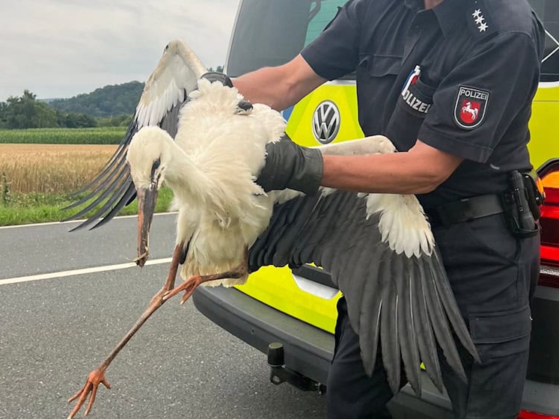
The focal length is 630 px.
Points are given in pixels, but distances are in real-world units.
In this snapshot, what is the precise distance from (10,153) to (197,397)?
13.8 metres

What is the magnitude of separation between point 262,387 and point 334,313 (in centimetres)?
102

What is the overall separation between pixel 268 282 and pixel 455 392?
3.80 feet

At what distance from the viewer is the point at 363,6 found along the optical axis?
6.68 feet

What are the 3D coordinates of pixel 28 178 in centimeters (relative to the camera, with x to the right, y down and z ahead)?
(-442, -55, 1140)

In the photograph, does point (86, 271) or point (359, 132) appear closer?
point (359, 132)

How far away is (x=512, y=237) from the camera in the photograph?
1.73 m

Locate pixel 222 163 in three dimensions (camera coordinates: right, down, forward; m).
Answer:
(-0.14, -0.12, 1.62)

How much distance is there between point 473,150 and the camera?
1565mm

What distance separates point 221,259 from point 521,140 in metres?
0.94

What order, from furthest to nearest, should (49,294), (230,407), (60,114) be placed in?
(60,114) > (49,294) > (230,407)

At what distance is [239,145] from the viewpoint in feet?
5.32

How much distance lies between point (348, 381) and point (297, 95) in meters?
0.99

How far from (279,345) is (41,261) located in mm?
3869

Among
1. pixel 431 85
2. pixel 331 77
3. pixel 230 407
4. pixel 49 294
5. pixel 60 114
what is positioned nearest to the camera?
pixel 431 85

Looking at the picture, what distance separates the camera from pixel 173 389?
3215mm

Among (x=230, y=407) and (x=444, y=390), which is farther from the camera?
(x=230, y=407)

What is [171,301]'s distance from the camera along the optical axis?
14.9 ft

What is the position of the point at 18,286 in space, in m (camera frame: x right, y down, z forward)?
(-1.99, 0.59, 4.93)

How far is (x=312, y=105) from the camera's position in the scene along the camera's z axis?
2512mm

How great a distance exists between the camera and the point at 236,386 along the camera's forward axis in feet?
10.8

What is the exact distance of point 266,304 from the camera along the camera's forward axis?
2827 mm

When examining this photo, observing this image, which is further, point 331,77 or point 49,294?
point 49,294
